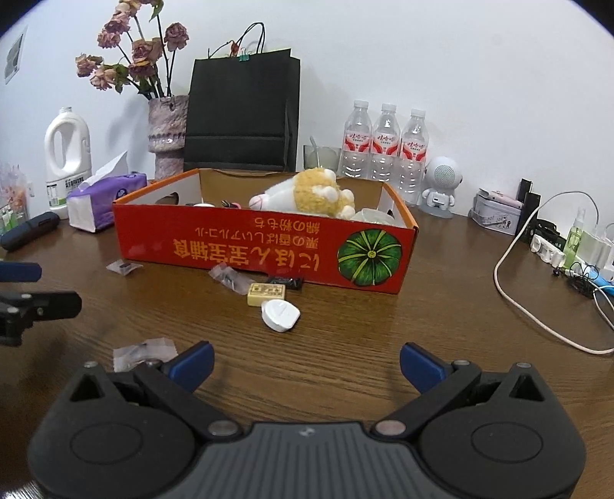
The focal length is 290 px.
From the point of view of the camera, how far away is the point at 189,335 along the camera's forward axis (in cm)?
20.4

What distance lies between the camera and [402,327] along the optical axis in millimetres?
233

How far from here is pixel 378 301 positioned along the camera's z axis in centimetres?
26.4

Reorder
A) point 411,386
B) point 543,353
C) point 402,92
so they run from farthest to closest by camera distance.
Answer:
1. point 402,92
2. point 543,353
3. point 411,386

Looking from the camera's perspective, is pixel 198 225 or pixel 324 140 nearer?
pixel 198 225

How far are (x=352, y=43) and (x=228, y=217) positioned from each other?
573mm

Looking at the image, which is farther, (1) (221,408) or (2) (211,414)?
(1) (221,408)

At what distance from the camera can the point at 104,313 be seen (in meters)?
0.212

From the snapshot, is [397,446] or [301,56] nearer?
[397,446]

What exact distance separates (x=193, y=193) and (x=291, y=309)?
13.23 inches

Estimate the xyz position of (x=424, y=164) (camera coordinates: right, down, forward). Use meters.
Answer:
(0.254, -0.246, 0.555)

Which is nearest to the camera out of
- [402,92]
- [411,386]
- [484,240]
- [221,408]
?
[221,408]

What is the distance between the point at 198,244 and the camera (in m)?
0.274

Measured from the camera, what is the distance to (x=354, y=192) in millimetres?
449

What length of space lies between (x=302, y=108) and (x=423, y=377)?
2.197 feet

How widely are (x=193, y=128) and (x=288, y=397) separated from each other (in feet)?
2.072

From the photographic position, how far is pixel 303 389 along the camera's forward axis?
172 millimetres

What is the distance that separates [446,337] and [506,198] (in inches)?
19.49

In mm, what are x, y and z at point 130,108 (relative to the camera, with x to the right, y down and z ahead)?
(-589, -558, 687)

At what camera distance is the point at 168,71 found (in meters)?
0.488

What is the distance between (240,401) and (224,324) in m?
0.076

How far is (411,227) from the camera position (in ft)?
0.824

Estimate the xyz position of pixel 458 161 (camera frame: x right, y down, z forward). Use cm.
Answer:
(35.6, -27.3, 57.0)
